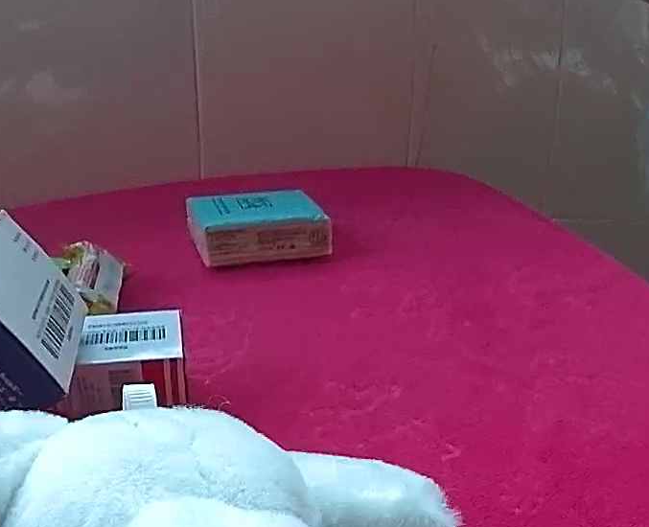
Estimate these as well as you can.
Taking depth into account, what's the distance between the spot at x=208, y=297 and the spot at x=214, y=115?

21.6 cm

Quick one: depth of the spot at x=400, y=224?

41.4 cm

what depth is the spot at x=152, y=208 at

41.2 cm

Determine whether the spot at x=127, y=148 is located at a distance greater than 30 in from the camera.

no

